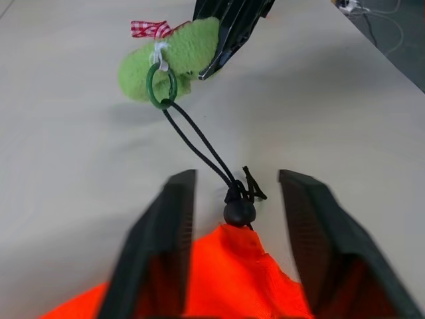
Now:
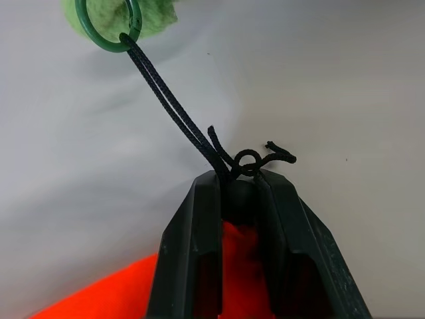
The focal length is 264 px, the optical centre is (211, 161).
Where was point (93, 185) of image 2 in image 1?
[125, 202]
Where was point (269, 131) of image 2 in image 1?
[259, 169]
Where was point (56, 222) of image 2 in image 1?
[93, 230]
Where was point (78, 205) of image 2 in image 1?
[112, 217]
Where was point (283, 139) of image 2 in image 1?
[269, 175]
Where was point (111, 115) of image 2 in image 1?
[138, 150]
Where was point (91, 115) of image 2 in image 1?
[120, 150]
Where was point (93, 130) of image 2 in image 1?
[123, 161]
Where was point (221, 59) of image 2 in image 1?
[222, 118]
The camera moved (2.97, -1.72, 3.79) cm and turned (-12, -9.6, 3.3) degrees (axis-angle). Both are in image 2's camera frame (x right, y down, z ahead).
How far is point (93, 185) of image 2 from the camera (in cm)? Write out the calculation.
Same point in image 1: (125, 202)
Lens distortion: small
Corrected for the turn = (125, 202) rotated by (12, 9.6, -3.3) degrees = (173, 149)
Shift in x = 173 - 93 = 80 px
Pixels from centre = 173 - 211 = -38 px
Depth = (focal length · move right - pixels from centre · move ahead) / shift = (264 · 2.97 - (-38) · 3.79) / 80 = (784.08 - (-144.02)) / 80 = 928.1 / 80 = 11.6 cm
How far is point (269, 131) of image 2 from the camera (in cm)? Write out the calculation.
Same point in image 1: (259, 169)
Lens distortion: small
Corrected for the turn = (259, 169) rotated by (12, 9.6, -3.3) degrees = (307, 108)
Shift in x = 307 - 269 = 38 px
Pixels from centre = 307 - 211 = 96 px
Depth = (focal length · move right - pixels from centre · move ahead) / shift = (264 · 2.97 - 96 · 3.79) / 38 = (784.08 - 363.84) / 38 = 420.24 / 38 = 11.1 cm
